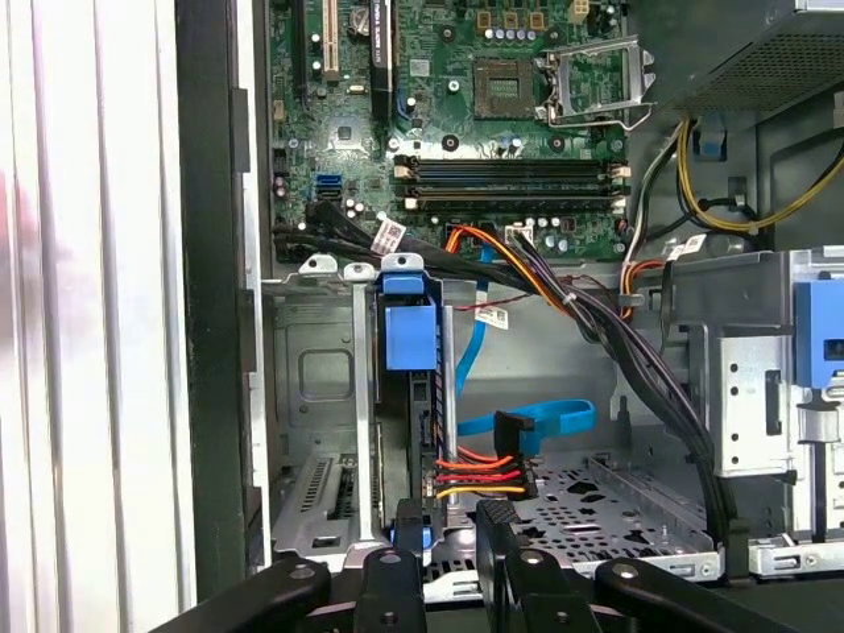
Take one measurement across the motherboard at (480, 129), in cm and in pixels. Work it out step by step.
Physical size ~ 24.5 cm
Opposite edges: (271, 129), (624, 129)
Size in pixels = 624 - 271 = 353 px
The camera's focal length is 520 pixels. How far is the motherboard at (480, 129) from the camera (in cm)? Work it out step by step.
Depth = focal length * physical size / size in pixels = 520 * 24.5 / 353 = 36.1 cm
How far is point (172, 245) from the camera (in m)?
0.358
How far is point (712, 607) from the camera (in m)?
0.095
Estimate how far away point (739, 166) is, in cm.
38.8
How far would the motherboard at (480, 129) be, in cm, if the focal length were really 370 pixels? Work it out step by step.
Depth = focal length * physical size / size in pixels = 370 * 24.5 / 353 = 25.7 cm
